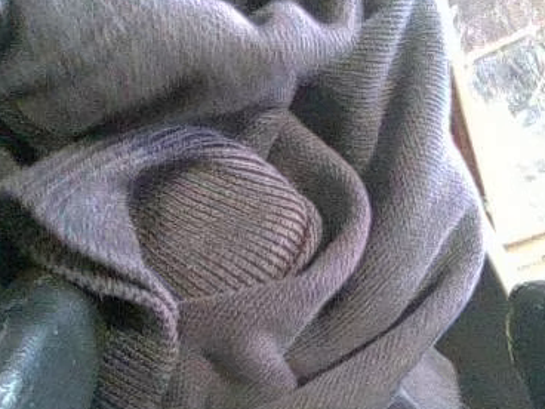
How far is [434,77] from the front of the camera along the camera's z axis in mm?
106

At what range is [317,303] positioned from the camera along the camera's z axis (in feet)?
0.313

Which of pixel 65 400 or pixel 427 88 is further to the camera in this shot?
pixel 427 88

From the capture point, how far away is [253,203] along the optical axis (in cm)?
9.4

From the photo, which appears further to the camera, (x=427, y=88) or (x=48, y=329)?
(x=427, y=88)

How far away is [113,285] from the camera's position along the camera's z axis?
0.272 feet

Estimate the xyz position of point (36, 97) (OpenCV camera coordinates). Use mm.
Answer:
(-31, -14, 78)

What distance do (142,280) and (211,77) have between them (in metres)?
0.030

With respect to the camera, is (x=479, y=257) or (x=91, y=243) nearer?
(x=91, y=243)

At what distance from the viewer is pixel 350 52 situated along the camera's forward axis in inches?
4.05

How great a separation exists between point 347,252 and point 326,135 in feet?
0.074

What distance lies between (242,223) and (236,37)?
0.090 ft

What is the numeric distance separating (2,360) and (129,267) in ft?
0.075

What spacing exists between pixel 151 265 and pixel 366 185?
0.040 m

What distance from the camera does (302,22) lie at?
0.300 feet

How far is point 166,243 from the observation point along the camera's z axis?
0.304ft

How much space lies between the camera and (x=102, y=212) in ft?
0.272

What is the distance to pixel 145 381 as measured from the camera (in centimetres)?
8.8

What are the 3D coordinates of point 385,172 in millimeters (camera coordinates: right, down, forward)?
(19, -5, 105)

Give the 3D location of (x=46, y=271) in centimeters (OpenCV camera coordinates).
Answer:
(-3.1, 0.9, 8.2)
